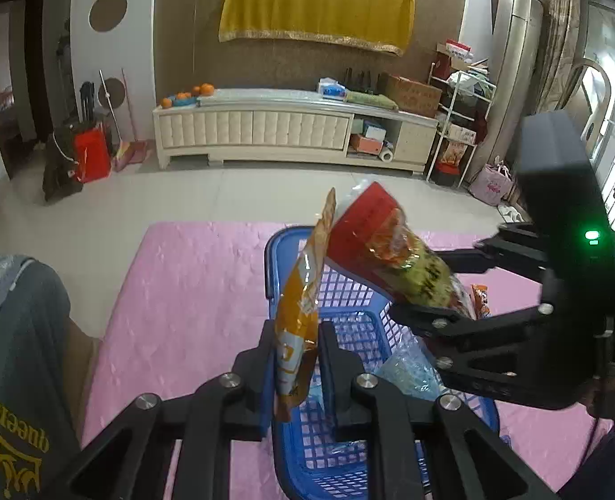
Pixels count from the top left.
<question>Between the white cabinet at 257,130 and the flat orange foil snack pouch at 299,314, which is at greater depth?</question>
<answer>The white cabinet</answer>
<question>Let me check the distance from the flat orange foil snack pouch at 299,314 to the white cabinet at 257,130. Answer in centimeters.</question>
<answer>141.1 centimeters</answer>
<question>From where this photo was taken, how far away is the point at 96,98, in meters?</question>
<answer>1.159 meters</answer>
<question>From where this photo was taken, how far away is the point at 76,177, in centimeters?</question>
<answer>110.2 centimeters</answer>
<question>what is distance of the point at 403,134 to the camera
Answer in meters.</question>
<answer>1.427 meters</answer>
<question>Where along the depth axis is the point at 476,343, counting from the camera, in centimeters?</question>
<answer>11.5 centimeters</answer>
